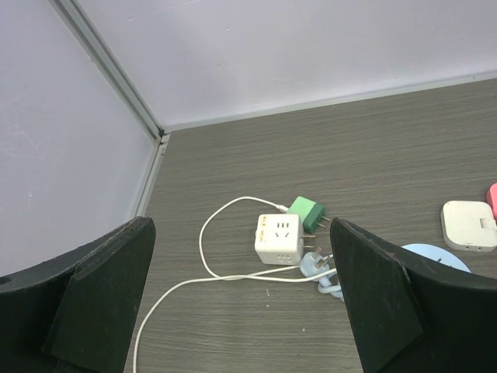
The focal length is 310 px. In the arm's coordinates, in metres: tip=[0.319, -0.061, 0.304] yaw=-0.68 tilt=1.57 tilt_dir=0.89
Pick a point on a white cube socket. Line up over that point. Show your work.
White cube socket: at (468, 223)
Spot straight below the gripper: (308, 350)
Gap right in the image ≈ 0.221 m
Gap up in the image ≈ 0.125 m
Image right, in the arm's axes = (cos(yaw), sin(yaw)) = (cos(-0.68), sin(-0.68)) = (0.778, -0.629)
Image up, in the arm's axes = (-sin(yaw), cos(yaw)) = (0.629, 0.778)
Move = gap right · image right + gap up · image up = 0.221 · (0.778, -0.629) + 0.125 · (0.629, 0.778) = (0.251, -0.042) m
Goal = tip + move = (0.319, -0.061) + (0.251, -0.042) = (0.570, -0.103) m
Distance to move = √(0.251² + (-0.042)²) = 0.254 m
Lined up already (within 0.02 m)? 0.254 ≥ 0.02, so no
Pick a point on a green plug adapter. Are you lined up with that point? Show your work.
Green plug adapter: at (311, 211)
Spot straight below the gripper: (308, 350)
Gap right in the image ≈ 0.032 m
Gap up in the image ≈ 0.172 m
Image right, in the arm's axes = (cos(yaw), sin(yaw)) = (cos(-0.68), sin(-0.68)) = (0.778, -0.629)
Image up, in the arm's axes = (-sin(yaw), cos(yaw)) = (0.629, 0.778)
Move = gap right · image right + gap up · image up = 0.032 · (0.778, -0.629) + 0.172 · (0.629, 0.778) = (0.133, 0.114) m
Goal = tip + move = (0.319, -0.061) + (0.133, 0.114) = (0.452, 0.053) m
Distance to move = √(0.133² + 0.114²) = 0.175 m
Lined up (within 0.02 m)? 0.175 ≥ 0.02, so no
